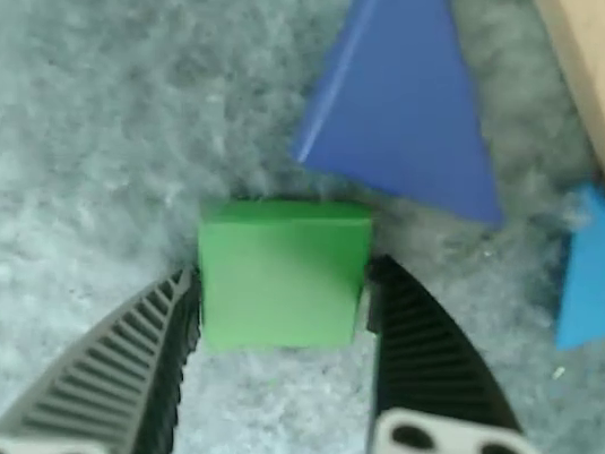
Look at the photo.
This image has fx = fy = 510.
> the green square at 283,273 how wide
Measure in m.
0.035 m.
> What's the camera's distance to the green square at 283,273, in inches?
4.3 in.
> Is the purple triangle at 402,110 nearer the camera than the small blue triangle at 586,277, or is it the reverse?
The purple triangle.
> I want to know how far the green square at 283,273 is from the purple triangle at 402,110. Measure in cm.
4.1 cm.
